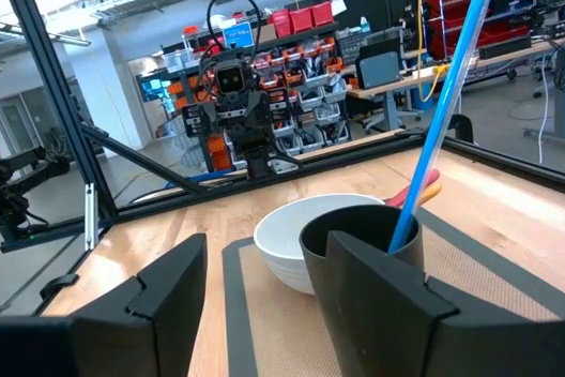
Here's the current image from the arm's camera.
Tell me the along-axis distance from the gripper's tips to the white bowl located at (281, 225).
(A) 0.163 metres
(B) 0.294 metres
B

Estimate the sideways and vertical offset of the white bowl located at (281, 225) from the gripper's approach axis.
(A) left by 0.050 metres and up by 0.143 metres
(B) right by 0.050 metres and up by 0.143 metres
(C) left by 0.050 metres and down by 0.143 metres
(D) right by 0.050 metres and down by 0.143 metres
D

